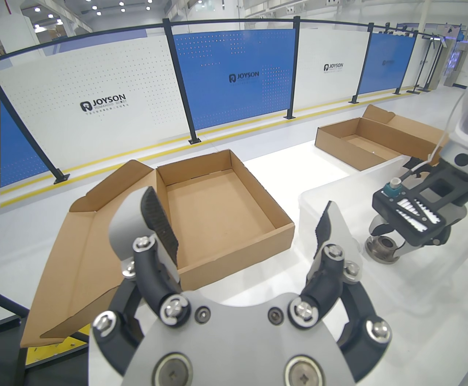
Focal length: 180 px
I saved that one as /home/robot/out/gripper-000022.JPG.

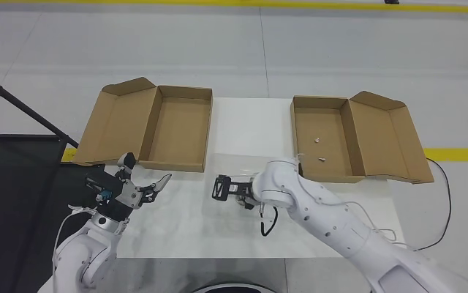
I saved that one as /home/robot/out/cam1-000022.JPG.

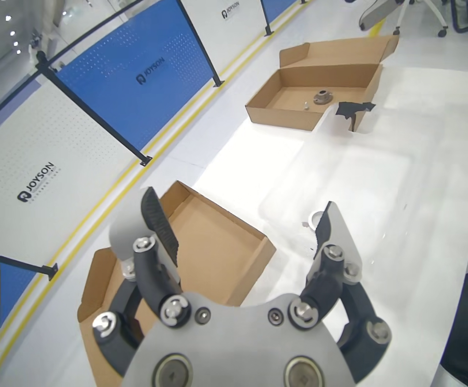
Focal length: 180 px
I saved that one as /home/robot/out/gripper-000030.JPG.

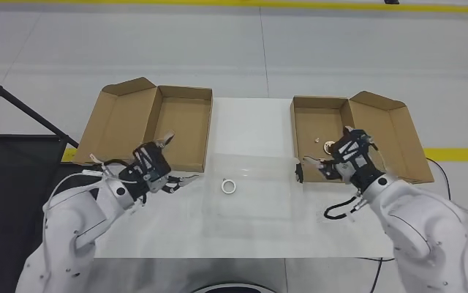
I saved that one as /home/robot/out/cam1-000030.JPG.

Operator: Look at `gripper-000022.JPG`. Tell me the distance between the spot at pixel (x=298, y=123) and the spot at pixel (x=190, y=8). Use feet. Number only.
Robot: 5
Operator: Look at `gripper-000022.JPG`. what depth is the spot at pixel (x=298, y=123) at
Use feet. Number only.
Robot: 7
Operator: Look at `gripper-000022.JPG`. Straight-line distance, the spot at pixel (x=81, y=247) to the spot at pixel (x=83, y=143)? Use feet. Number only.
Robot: 6
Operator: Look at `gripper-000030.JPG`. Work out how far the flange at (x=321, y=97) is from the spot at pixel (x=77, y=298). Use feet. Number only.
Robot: 7
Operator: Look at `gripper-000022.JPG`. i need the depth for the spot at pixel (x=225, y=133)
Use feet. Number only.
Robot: 7
